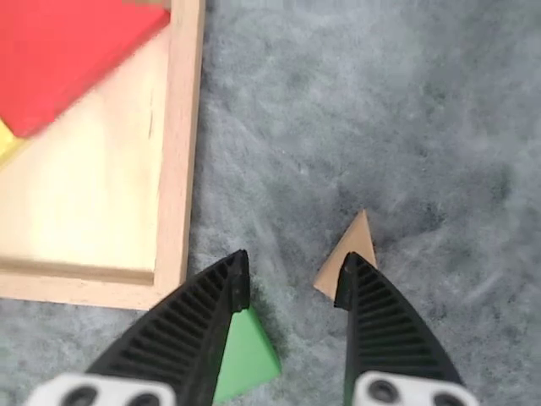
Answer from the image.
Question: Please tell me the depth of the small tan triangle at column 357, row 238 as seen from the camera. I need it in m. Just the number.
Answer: 0.141

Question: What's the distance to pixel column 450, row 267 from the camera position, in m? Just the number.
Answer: 0.150

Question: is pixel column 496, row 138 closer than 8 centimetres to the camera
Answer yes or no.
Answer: no

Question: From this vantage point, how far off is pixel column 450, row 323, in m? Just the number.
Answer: 0.153

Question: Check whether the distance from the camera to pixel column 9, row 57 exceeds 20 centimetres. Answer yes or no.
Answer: no

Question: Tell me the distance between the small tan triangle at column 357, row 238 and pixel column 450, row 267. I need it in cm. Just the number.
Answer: 4.1

